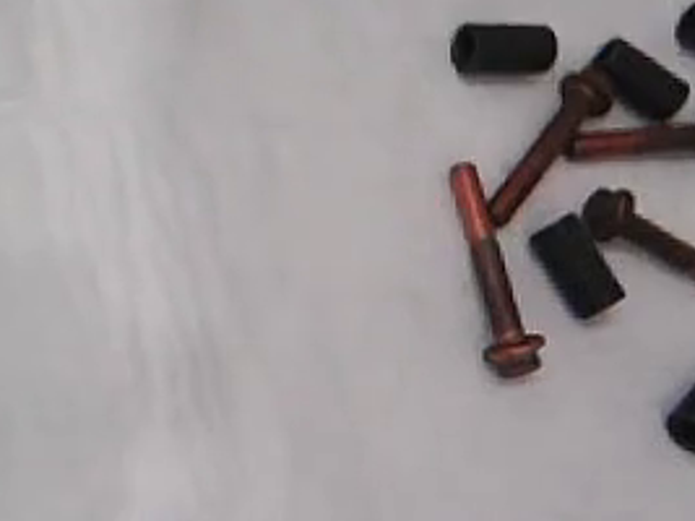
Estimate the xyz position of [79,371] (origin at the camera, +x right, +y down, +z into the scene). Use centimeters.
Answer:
(-7.3, 3.0, 34.8)

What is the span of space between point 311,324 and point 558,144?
11.5 centimetres

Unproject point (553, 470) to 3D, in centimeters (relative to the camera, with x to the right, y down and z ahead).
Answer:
(6.4, 6.6, 40.1)

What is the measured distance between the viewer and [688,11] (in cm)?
48.7

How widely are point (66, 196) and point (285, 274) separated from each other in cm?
6.8

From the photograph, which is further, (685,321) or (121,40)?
(685,321)

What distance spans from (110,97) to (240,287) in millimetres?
68

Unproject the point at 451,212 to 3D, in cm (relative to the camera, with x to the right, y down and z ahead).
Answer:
(3.4, -1.6, 41.8)

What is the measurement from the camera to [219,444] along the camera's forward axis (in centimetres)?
35.8

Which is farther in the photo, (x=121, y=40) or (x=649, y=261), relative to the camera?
(x=649, y=261)

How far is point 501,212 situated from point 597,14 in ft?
0.34

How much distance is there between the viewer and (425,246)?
1.344ft

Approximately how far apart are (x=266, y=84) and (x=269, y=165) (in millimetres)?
28

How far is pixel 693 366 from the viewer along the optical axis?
43.9 cm

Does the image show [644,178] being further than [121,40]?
Yes

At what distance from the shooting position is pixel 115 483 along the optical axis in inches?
13.45

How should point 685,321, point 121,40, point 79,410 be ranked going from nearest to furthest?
point 79,410 → point 121,40 → point 685,321

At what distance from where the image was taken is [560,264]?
16.52 inches

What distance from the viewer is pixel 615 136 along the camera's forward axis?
44.8cm

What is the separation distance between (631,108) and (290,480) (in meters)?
0.20

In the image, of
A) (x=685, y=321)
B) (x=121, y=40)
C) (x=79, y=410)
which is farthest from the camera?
(x=685, y=321)

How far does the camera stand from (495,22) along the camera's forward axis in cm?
45.4

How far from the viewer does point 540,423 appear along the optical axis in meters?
0.41
